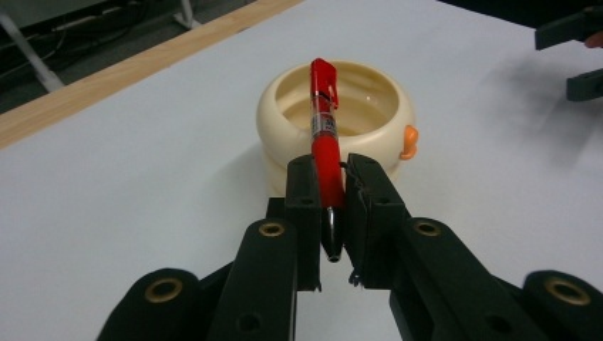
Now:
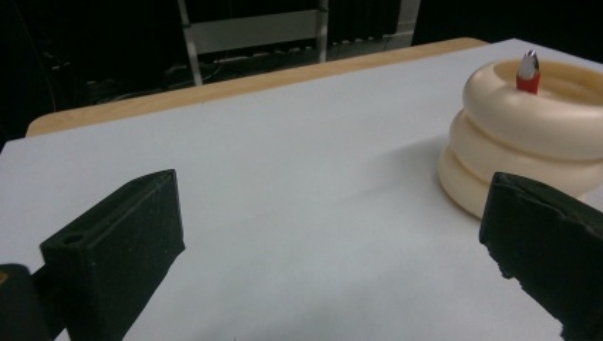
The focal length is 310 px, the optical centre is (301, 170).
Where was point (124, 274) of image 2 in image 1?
on the gripper
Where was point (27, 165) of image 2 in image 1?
out of view
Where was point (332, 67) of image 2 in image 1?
[165, 50]
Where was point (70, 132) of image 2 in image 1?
out of view
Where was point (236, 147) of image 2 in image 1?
[48, 211]
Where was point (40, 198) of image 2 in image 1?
out of view
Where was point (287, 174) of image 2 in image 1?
[114, 232]
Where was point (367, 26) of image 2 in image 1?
out of view
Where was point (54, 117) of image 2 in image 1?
out of view
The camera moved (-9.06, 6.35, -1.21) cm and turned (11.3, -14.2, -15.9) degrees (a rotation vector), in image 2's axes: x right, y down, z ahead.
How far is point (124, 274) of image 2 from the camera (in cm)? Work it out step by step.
Match in image 1: it moves with the camera, so can't triangulate
Estimated depth: about 6.5 cm
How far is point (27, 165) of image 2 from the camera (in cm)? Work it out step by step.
Match in image 1: out of view, so can't triangulate
Estimated depth: about 29.1 cm
